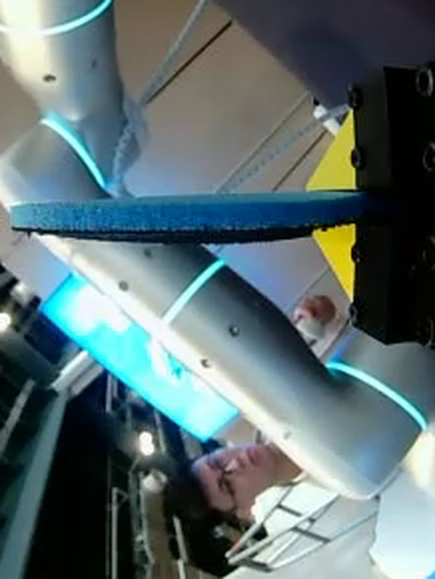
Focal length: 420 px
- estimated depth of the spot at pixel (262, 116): 197cm.
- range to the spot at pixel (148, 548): 561cm.
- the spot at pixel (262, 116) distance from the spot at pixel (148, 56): 64cm.
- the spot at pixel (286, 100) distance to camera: 198cm.
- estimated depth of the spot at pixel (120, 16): 153cm.
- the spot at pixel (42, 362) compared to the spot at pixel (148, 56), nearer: The spot at pixel (148, 56).
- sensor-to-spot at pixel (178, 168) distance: 192cm.
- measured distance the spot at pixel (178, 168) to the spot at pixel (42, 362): 603cm.
